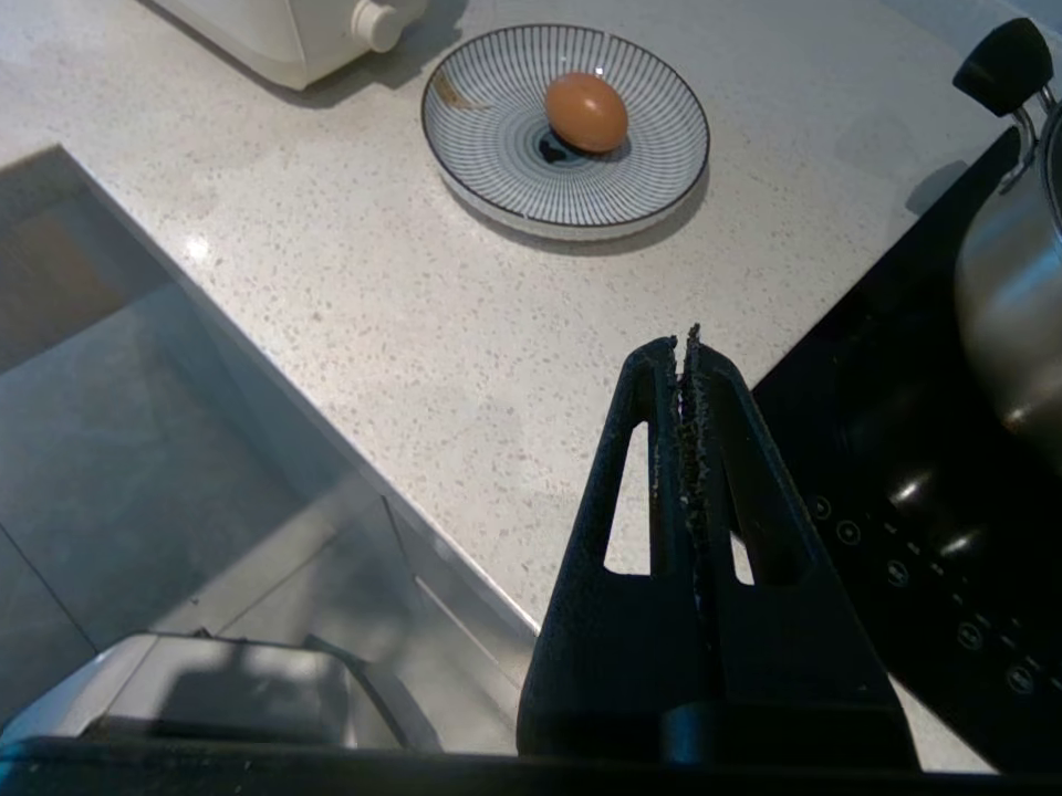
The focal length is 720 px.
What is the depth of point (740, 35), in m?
0.56
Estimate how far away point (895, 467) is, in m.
0.38
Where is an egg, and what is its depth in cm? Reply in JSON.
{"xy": [585, 113], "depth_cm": 43.7}
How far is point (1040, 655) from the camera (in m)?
0.33
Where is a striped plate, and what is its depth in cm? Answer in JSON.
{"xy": [483, 155], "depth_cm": 44.9}
